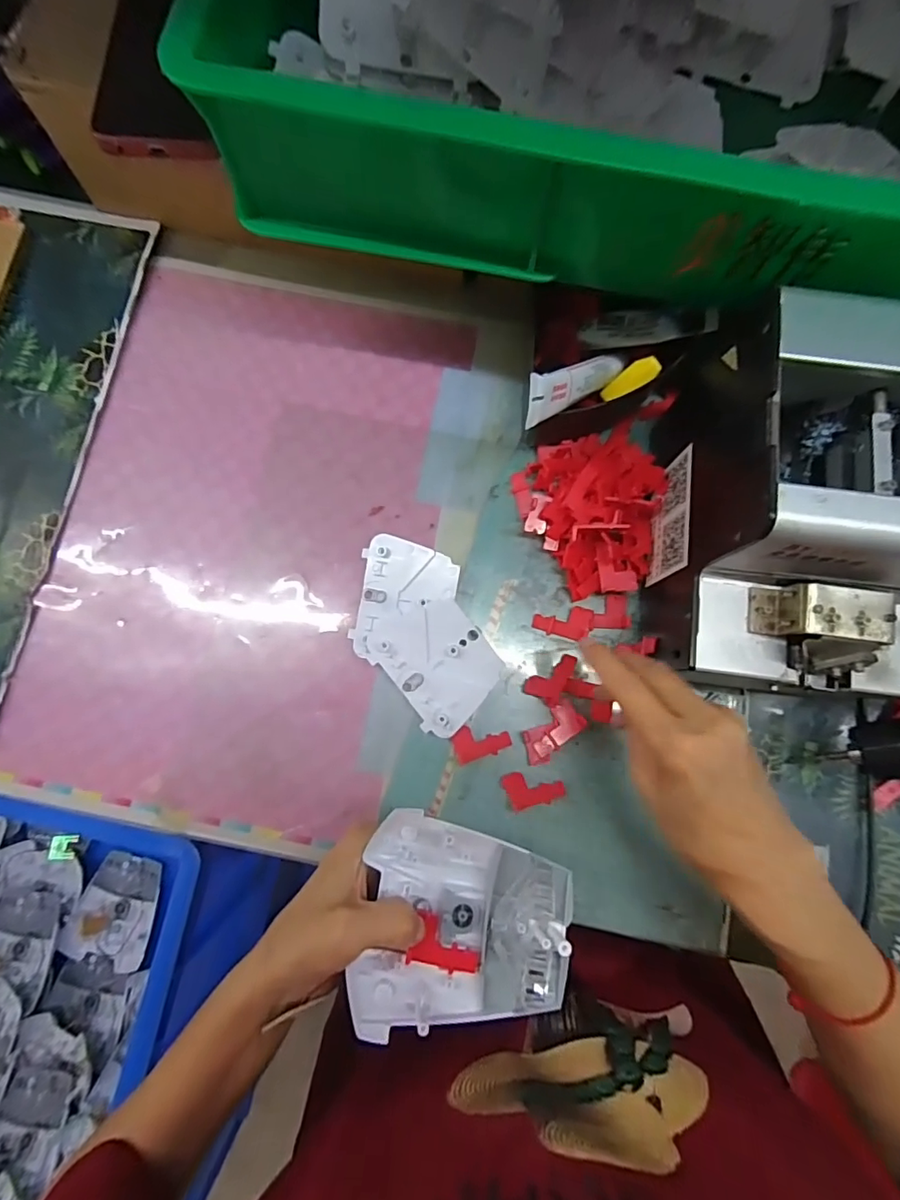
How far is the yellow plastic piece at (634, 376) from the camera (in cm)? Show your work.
Opposite edges: (601, 399), (658, 361)
Actual size ≈ 4.6 cm
Size in pixels = √((658 − 601)² + (399 − 361)²) = 69 px
Focal length ≈ 510 px
Distance = focal length × actual size ÷ size in pixels = 510 × 4.6 ÷ 69 = 34.0 cm
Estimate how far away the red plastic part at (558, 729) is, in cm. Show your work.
Opposite edges: (527, 762), (580, 713)
Actual size ≈ 4.7 cm
Size in pixels = √((580 − 527)² + (762 − 713)²) = 72 px
Distance = focal length × actual size ÷ size in pixels = 510 × 4.7 ÷ 72 = 33.3 cm
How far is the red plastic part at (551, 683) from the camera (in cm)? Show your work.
Opposite edges: (524, 693), (577, 658)
Actual size ≈ 4.2 cm
Size in pixels = √((577 − 524)² + (693 − 658)²) = 64 px
Distance = focal length × actual size ÷ size in pixels = 510 × 4.2 ÷ 64 = 33.5 cm
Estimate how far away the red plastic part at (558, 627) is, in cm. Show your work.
Opposite edges: (533, 616), (593, 628)
Actual size ≈ 4.2 cm
Size in pixels = √((593 − 533)² + (628 − 616)²) = 61 px
Distance = focal length × actual size ÷ size in pixels = 510 × 4.2 ÷ 61 = 35.1 cm
